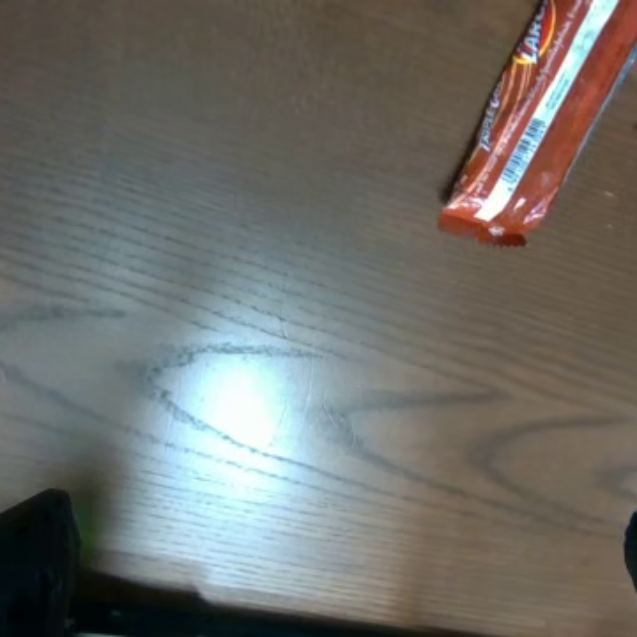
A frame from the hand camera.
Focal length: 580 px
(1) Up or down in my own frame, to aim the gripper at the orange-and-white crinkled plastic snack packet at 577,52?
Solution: Up
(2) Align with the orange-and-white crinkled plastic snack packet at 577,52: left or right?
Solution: Right
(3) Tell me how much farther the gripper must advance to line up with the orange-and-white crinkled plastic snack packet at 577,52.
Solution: 8.2in
